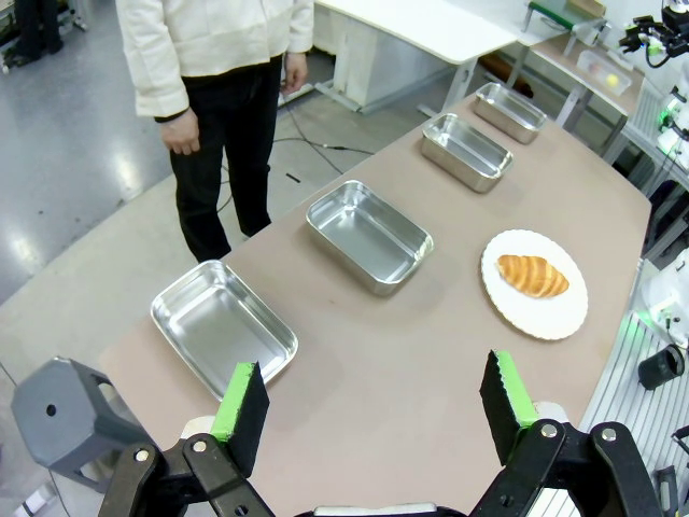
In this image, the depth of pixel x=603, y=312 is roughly 25 inches.
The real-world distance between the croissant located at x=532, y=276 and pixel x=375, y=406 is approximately 13 inches.
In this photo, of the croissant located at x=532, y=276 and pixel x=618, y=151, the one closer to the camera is the croissant located at x=532, y=276.
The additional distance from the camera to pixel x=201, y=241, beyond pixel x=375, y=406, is 33 inches.
